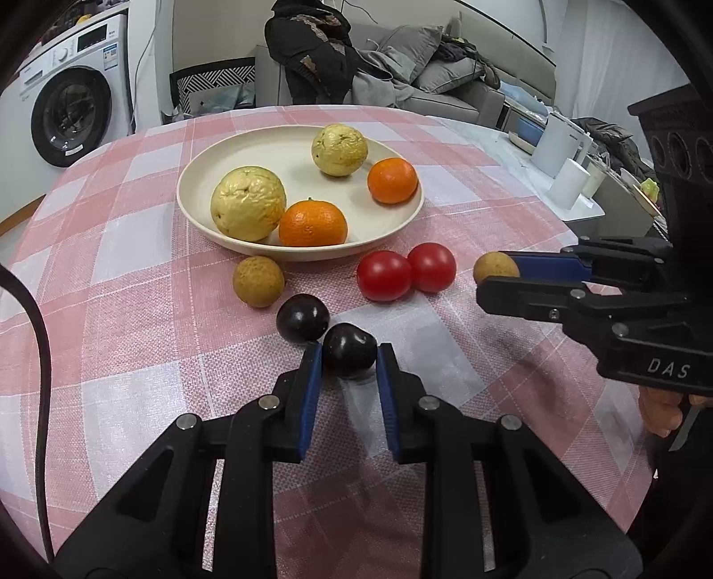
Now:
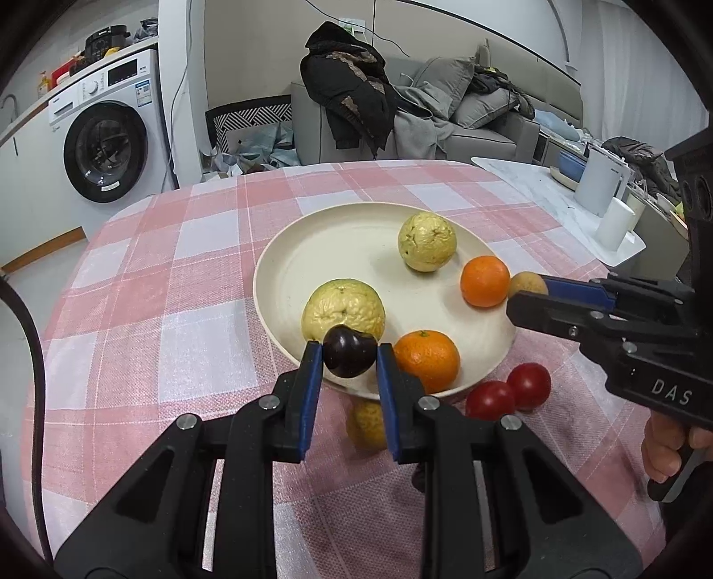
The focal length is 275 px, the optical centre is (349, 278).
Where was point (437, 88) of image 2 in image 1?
[401, 53]
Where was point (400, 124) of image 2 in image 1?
[359, 84]
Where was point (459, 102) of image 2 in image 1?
[423, 68]
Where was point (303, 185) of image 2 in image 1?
[246, 123]
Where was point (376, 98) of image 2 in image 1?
[335, 58]
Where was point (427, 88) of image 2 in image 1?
[391, 52]
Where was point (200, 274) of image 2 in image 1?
[143, 189]
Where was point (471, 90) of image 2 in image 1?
[436, 57]
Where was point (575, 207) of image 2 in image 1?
[530, 168]
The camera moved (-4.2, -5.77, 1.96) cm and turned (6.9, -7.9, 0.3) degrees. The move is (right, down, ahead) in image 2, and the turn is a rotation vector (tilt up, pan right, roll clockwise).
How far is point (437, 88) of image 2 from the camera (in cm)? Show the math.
Same point in image 1: (401, 53)
Lens distortion: too large to triangulate
Depth ≈ 114.2 cm
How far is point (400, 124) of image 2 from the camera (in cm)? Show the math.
Same point in image 1: (359, 84)
Lens distortion: too large to triangulate
Depth ≈ 100.2 cm
